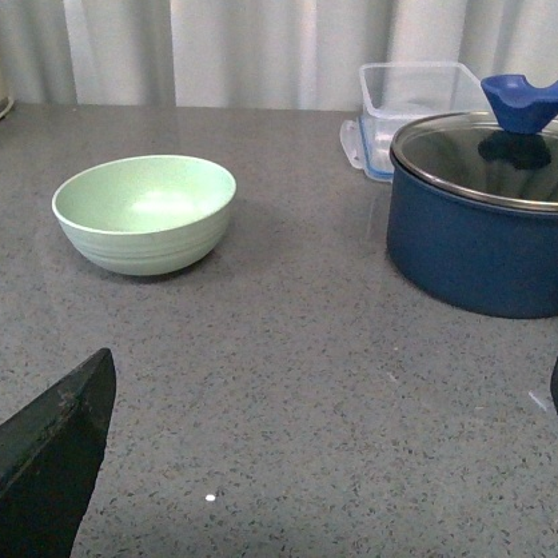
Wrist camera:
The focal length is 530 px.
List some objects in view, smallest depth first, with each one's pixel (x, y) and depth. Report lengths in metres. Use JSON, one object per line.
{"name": "light green bowl", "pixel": [152, 214], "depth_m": 0.453}
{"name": "clear plastic container", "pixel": [395, 95], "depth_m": 0.730}

